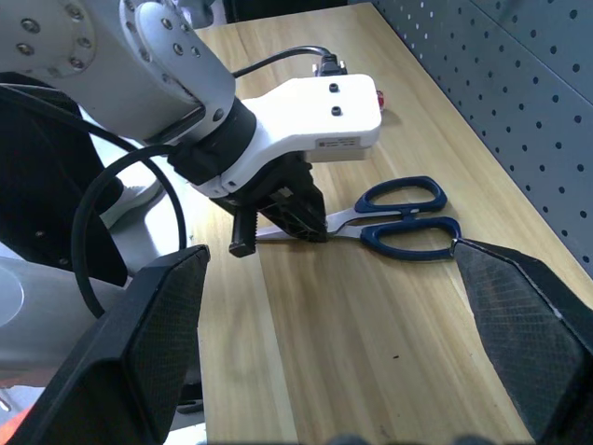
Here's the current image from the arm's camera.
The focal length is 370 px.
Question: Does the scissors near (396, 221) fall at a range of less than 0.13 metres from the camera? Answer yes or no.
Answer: No

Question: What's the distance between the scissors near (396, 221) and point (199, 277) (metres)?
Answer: Approx. 0.238 metres

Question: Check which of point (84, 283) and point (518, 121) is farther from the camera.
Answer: Point (518, 121)

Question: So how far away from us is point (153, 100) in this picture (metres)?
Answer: Approx. 0.166 metres

